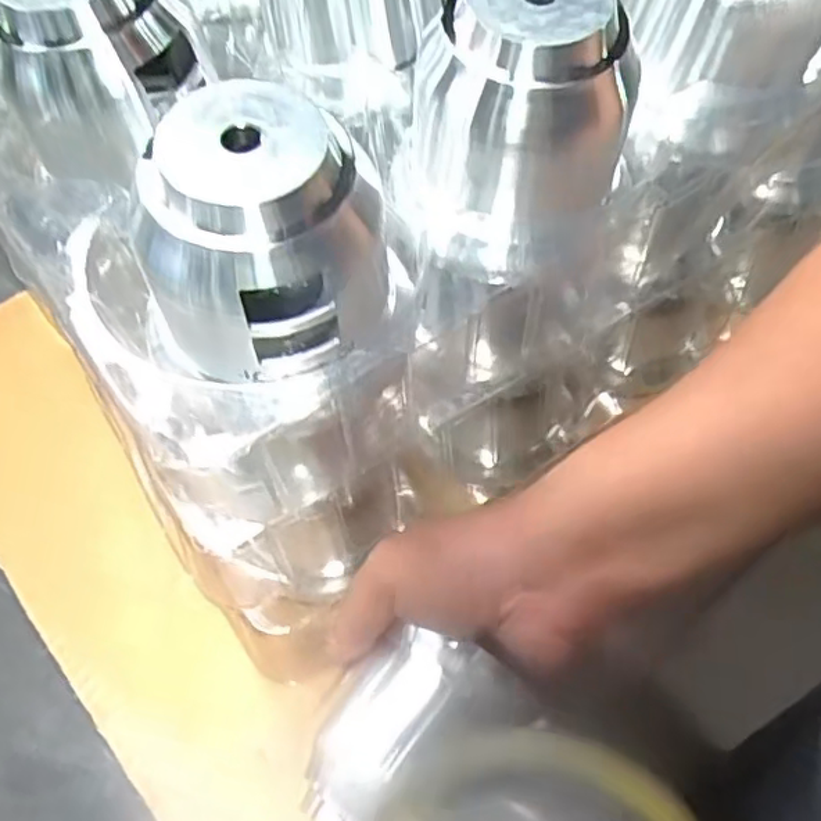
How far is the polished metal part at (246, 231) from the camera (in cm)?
22.8
